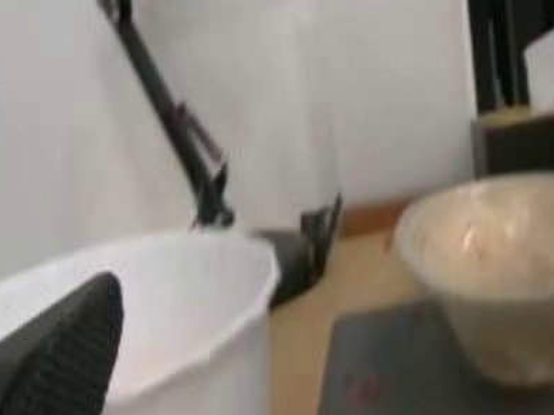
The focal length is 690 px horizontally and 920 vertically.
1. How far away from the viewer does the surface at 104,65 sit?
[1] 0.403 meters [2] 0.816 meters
[2]
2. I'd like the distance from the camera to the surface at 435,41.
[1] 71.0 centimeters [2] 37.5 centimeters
[1]
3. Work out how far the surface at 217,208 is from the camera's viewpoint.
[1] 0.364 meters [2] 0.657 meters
[2]
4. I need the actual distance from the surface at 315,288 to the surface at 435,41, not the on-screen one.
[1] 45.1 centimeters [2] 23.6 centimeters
[2]
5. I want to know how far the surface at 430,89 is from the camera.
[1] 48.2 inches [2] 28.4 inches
[2]
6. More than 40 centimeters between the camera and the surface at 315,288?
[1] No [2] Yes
[2]
